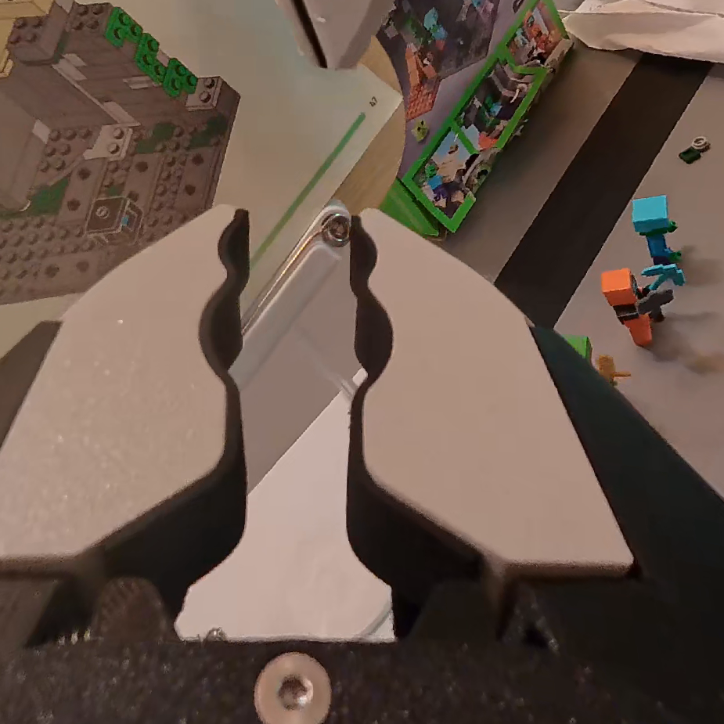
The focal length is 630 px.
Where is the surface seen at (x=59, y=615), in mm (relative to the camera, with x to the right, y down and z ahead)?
(-29, 23, 62)

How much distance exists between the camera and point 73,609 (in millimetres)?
64

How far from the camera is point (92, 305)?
0.093 metres

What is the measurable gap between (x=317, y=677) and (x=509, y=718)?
0.015 meters

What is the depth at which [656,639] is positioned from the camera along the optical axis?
0.065 metres

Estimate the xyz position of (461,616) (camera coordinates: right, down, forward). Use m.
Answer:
(0.008, 0.022, 0.063)

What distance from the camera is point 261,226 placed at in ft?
0.658

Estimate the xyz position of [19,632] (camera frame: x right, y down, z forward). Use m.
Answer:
(-0.031, 0.023, 0.058)

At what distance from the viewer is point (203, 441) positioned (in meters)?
0.076

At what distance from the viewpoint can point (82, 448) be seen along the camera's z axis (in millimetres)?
73

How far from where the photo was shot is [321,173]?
20.9 cm

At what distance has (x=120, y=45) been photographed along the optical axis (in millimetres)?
178

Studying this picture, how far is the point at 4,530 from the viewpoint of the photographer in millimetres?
65
